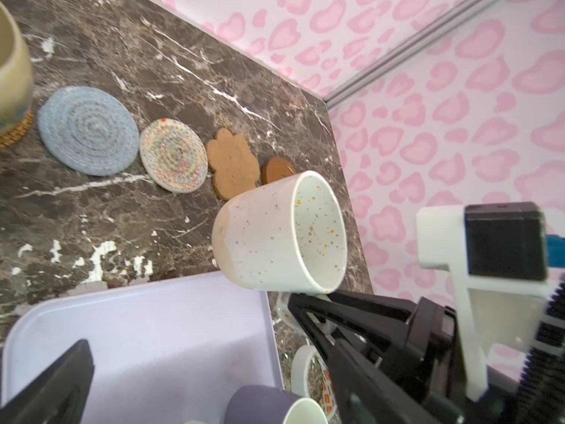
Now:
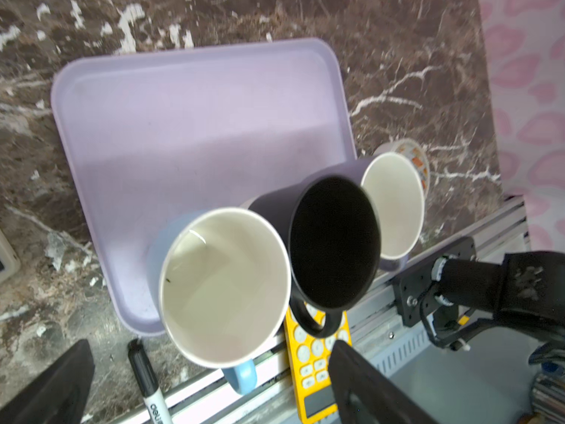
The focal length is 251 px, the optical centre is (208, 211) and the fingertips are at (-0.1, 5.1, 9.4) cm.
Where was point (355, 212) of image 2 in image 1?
out of view
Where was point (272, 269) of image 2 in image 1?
out of view
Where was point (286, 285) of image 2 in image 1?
out of view
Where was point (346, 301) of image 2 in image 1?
out of view
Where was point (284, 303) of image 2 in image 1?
out of view
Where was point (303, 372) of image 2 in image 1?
out of view
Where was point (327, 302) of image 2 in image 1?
out of view
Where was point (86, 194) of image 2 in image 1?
out of view
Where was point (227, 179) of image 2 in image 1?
[165, 401]
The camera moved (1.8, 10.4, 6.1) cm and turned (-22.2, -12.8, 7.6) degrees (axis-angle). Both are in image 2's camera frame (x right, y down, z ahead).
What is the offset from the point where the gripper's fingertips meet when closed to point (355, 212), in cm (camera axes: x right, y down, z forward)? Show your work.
Same point in image 1: out of view, so can't triangulate
Depth ≈ 19.5 cm
Right of the camera = (x − centre x) × depth ÷ focal length = (355 − 208) × 19.5 ÷ 251 = 11.4 cm
Down from the camera = (y − centre y) × depth ÷ focal length = (212 − 211) × 19.5 ÷ 251 = 0.1 cm
Offset = (right, down, depth) − fingertips = (11.4, 0.1, 19.5) − (-0.1, 5.1, 9.4) = (11.5, -5.0, 10.1) cm
Between the fingers? no
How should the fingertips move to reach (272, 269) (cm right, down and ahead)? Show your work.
Same point in image 1: out of view, so can't triangulate
Depth ≈ 16.0 cm
Right of the camera ≈ 4.1 cm
Down from the camera ≈ 3.5 cm
Offset = (right, down, depth) − fingertips = (4.1, 3.5, 16.0) − (-0.1, 5.1, 9.4) = (4.2, -1.6, 6.6) cm
Between the fingers? no
